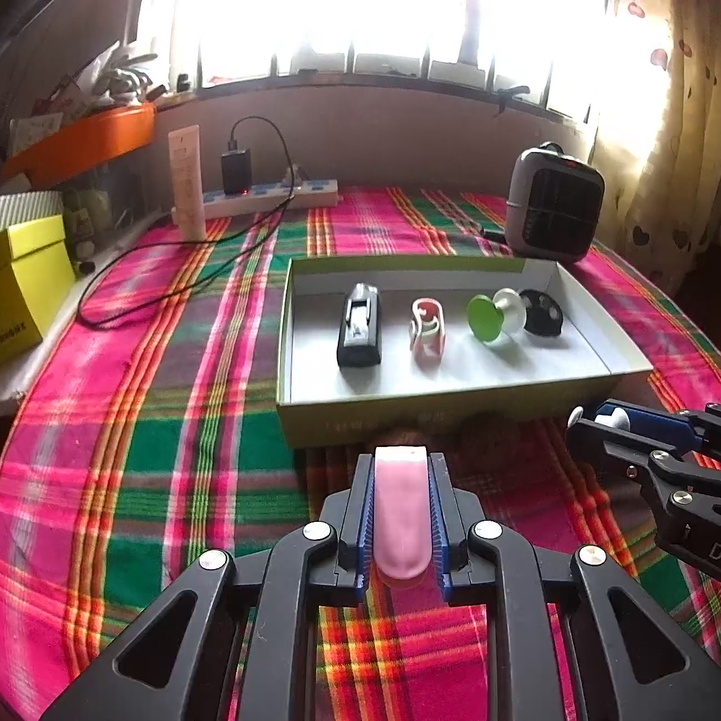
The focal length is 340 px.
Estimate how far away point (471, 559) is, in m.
0.07
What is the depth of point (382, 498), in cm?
10.0
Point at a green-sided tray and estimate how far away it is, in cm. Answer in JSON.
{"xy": [456, 414], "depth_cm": 17.0}
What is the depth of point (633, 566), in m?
0.13
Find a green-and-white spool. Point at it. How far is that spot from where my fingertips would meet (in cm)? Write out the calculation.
Where the fingertips would meet: pixel (399, 466), depth ≈ 13.1 cm
Green-and-white spool: pixel (492, 316), depth ≈ 22.6 cm
Ahead = object depth − fingertip depth = 22.6 − 13.1 = 9.5 cm
Right of the fingertips ≈ 6.3 cm
Down from the fingertips ≈ -7.6 cm
Distance = √(ahead² + right² + down²) = √(9.5² + 6.3² + (-7.6)²) = 13.7 cm
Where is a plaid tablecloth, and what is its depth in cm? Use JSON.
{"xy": [140, 444], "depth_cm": 15.5}
